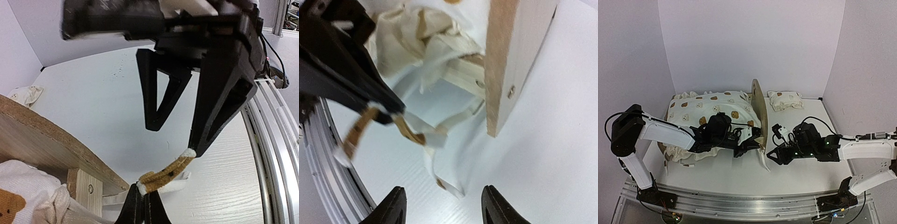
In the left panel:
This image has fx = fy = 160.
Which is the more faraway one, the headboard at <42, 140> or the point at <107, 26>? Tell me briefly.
The headboard at <42, 140> sits farther back.
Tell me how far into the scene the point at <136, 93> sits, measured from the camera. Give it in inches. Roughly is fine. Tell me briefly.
It's about 15 in away.
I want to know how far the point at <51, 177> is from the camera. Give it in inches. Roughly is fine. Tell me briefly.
About 5 in from the camera.
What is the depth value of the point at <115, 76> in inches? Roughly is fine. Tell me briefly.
I'd estimate 17 in.
